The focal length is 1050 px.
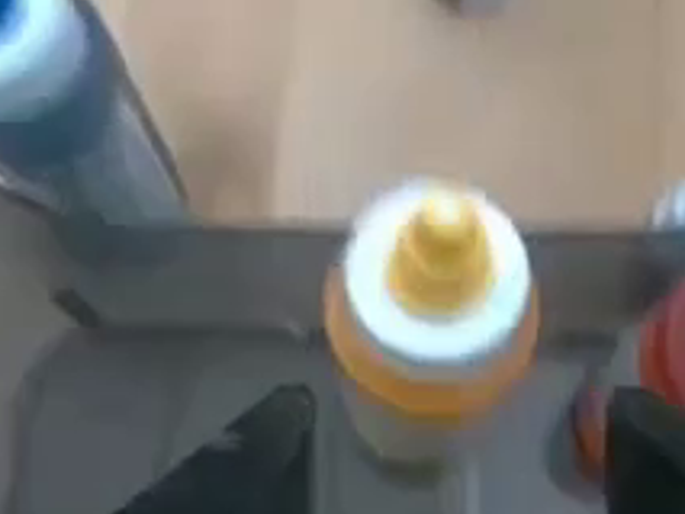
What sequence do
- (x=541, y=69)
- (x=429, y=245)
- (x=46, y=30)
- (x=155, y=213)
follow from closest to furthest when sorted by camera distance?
1. (x=429, y=245)
2. (x=46, y=30)
3. (x=155, y=213)
4. (x=541, y=69)

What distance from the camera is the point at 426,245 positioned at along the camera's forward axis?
0.145 meters

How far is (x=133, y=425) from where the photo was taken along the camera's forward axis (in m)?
0.247

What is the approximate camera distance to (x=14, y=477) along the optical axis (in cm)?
24.5

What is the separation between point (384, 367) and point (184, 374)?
0.338 ft

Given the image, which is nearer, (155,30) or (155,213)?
(155,213)

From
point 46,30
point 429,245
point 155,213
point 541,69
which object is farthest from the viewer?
point 541,69

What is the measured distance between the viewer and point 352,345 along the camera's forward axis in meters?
0.161

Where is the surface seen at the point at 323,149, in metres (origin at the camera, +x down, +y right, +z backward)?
(-0.027, -0.005, -0.267)

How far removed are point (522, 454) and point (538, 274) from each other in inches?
1.70

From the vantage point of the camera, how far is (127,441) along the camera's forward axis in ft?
0.808

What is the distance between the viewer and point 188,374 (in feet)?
0.820

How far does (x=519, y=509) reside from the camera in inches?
9.33

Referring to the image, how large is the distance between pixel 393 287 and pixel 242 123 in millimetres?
130

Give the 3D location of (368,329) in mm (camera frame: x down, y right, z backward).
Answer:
(11, 4, -152)

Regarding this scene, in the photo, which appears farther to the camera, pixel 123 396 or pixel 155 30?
pixel 155 30

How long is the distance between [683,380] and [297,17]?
0.157m

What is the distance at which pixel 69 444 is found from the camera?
24.7 centimetres

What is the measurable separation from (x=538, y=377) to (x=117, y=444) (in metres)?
0.101

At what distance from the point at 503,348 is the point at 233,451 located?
0.073m

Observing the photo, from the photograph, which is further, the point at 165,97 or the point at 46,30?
the point at 165,97

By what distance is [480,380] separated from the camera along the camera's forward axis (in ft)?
0.521

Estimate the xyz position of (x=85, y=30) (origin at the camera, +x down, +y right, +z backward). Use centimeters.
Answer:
(-4.0, -4.5, -18.5)
